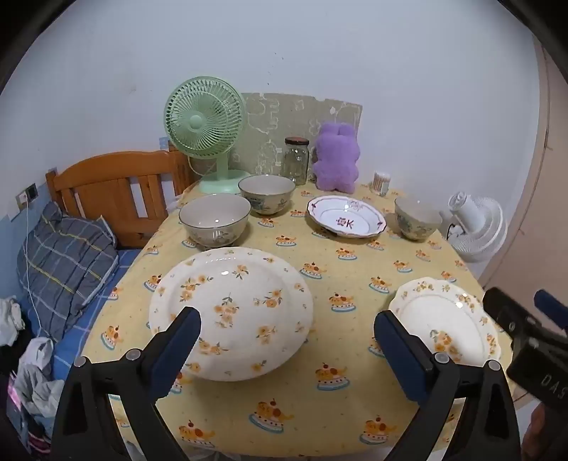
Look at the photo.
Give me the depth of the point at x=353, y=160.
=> roughly 59.1 centimeters
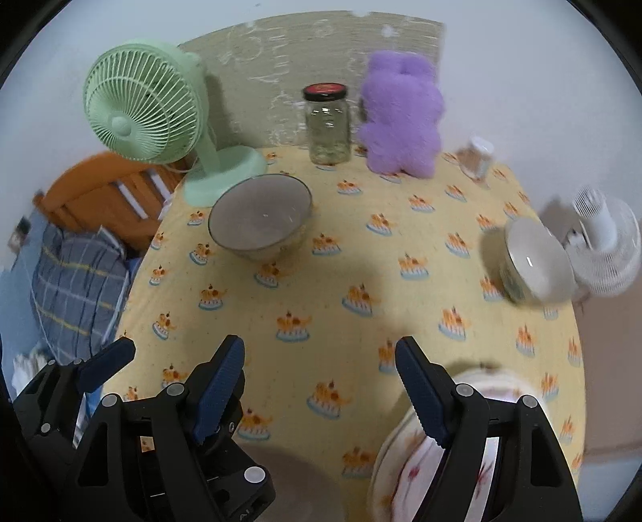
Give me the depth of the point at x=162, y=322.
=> roughly 28.3 centimeters
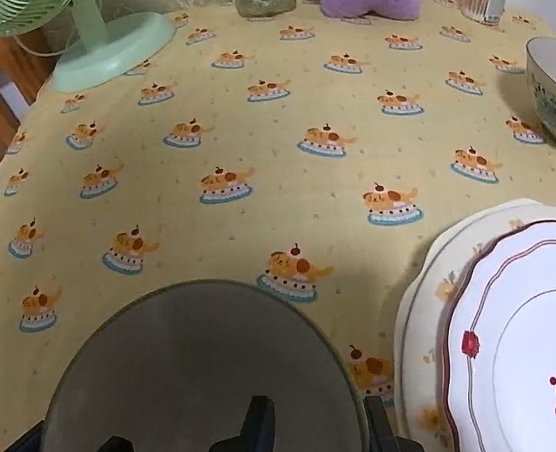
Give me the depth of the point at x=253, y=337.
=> roughly 12.4 centimeters
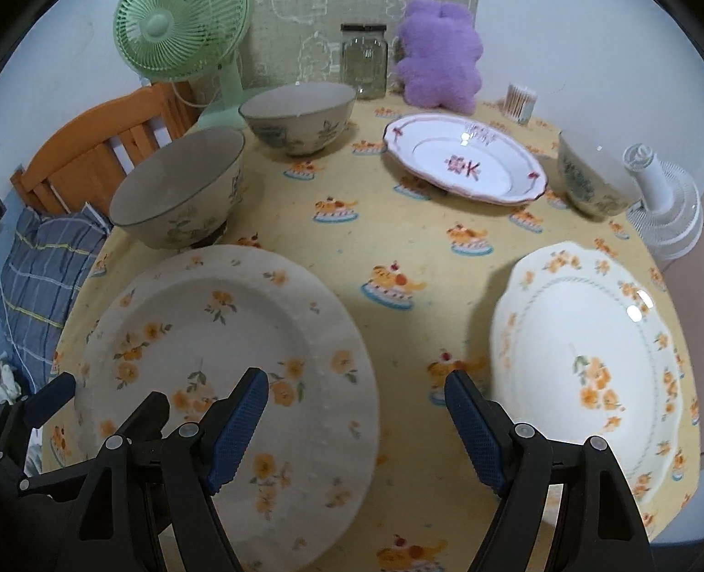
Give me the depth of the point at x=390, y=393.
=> roughly 15.4 centimeters
